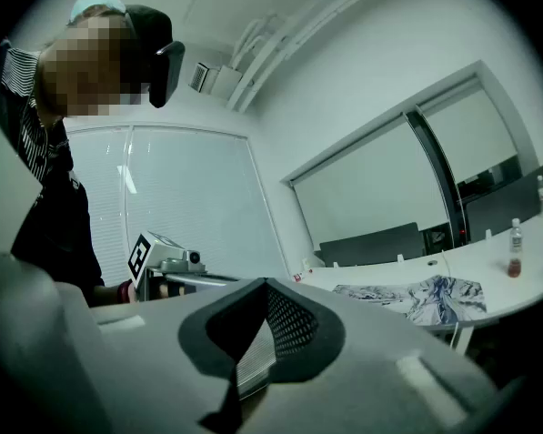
Operator: Taking depth into account, what's the distance between point (x=352, y=160) and point (x=298, y=181)? Tell me briefly.
Robot: Close to 0.62 m.
Operator: What's the depth to point (x=330, y=167)? Tell me briefly.
Robot: About 1.21 m from the camera.
Operator: Which is closer to the camera if you compare point (x=352, y=160) and point (x=289, y=179)? Tell me briefly.
Robot: Point (x=352, y=160), by the look of it.
Operator: please estimate depth for point (x=306, y=303)
Tell me briefly.
Robot: 0.07 m or so.
Operator: Point (x=336, y=245) vs point (x=244, y=176): is the first one farther from the camera? Answer yes or no.
Robot: no
Operator: Can you tell how far point (x=298, y=181) is from the camera? Answer in a sentence.
Robot: It's 1.51 m away.
